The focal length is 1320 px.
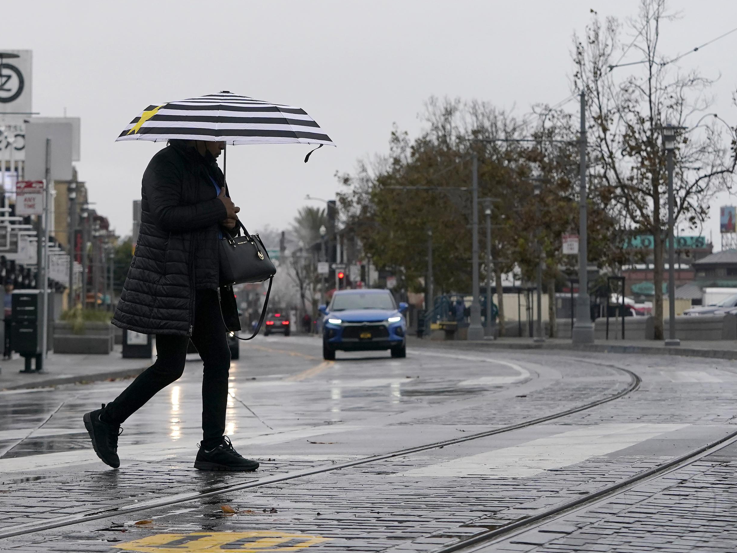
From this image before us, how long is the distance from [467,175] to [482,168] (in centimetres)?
385

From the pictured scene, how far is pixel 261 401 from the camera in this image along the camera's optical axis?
14235 mm

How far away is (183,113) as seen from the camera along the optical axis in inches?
296

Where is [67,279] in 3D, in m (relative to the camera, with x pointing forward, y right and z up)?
(69.32, -15.94, -0.13)

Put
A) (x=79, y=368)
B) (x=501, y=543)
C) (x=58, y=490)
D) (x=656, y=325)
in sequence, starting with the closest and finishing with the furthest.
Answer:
(x=501, y=543) → (x=58, y=490) → (x=79, y=368) → (x=656, y=325)

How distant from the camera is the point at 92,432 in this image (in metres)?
7.43

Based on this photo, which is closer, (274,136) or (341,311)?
(274,136)

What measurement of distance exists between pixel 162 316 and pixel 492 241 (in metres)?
54.3

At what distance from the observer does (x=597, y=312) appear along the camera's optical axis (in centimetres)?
6542

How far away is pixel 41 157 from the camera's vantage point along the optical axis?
70.9 feet

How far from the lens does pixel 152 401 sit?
14717 mm

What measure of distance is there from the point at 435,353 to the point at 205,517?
27016 mm

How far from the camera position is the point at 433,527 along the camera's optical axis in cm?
542

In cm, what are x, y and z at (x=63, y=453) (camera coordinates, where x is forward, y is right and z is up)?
(851, -198, -115)

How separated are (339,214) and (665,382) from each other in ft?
199

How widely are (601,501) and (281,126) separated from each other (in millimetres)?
3007

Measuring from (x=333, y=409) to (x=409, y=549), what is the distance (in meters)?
8.09

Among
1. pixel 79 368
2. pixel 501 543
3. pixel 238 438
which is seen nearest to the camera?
pixel 501 543

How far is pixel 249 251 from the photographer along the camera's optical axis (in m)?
7.43

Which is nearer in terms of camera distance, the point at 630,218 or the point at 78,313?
the point at 78,313

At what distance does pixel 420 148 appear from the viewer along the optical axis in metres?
63.5

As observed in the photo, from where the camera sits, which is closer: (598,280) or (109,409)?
(109,409)

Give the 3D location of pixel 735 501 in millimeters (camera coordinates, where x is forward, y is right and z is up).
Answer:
(6220, 1727, -1057)
